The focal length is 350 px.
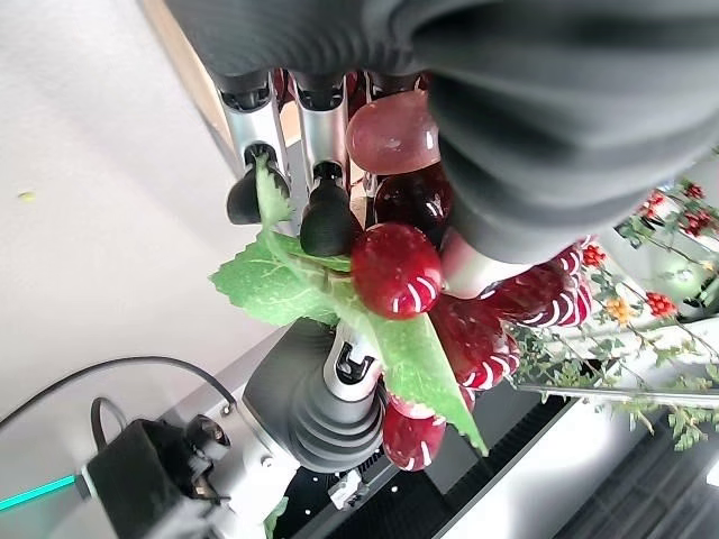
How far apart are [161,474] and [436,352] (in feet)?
0.577

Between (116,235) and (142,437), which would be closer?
(142,437)

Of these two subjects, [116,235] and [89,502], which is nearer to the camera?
[89,502]

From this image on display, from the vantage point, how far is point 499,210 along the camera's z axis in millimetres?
67

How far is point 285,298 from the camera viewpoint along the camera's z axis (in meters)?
0.151

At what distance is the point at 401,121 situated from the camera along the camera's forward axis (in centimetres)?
11.5

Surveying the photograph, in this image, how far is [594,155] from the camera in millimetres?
51

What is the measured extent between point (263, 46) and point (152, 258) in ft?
1.985

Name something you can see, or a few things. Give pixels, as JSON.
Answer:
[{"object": "grapes", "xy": [393, 271]}]

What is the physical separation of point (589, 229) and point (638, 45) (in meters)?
0.035

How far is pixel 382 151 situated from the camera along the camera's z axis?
0.119 m

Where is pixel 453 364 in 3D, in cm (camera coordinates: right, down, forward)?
(3.2, 2.8, 13.2)

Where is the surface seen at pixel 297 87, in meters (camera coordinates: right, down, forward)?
(-0.023, -0.066, 0.116)

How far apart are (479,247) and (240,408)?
195 mm

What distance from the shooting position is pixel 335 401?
7.80 inches

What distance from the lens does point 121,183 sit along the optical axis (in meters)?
0.457

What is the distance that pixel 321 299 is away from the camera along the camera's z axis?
0.482 feet

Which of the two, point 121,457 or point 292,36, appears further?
point 121,457
